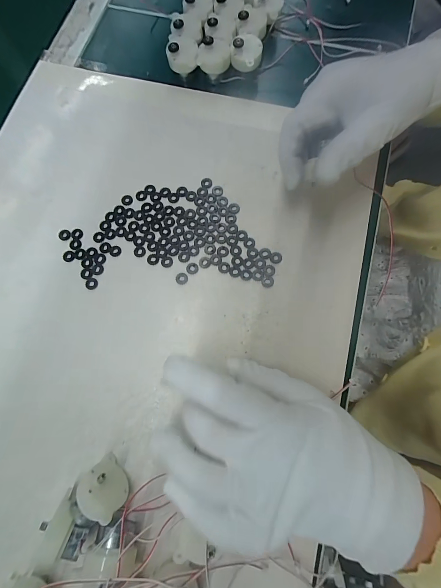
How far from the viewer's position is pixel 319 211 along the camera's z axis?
24.7 cm

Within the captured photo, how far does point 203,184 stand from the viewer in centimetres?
25.8

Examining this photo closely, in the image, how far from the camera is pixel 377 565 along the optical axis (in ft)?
0.493

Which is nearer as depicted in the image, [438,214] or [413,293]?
[438,214]

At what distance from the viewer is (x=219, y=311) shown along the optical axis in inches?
9.16

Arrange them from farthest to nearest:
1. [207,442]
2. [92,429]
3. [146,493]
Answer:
[92,429] → [146,493] → [207,442]

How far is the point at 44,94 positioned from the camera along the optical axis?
28.9 cm

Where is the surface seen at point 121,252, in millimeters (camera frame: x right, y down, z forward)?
(-91, -38, 246)

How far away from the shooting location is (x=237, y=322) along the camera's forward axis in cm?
23.0

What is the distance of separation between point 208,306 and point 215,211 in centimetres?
9.1

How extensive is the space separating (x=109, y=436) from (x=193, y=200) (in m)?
0.215

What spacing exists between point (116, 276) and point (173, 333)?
0.073 metres

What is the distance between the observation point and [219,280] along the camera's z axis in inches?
9.39

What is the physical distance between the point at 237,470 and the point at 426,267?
0.718 feet

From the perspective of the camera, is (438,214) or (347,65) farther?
(438,214)

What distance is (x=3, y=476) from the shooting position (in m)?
0.206

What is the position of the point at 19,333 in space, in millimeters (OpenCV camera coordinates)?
(-175, 34, 232)

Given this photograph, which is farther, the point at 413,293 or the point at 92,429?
the point at 413,293

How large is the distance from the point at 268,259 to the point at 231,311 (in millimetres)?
57

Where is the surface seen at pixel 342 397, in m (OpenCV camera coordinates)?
(0.095, 0.081, 0.208)

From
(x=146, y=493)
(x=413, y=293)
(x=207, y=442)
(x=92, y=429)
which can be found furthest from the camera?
(x=413, y=293)

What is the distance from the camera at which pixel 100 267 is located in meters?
0.242

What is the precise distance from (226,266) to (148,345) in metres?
0.097
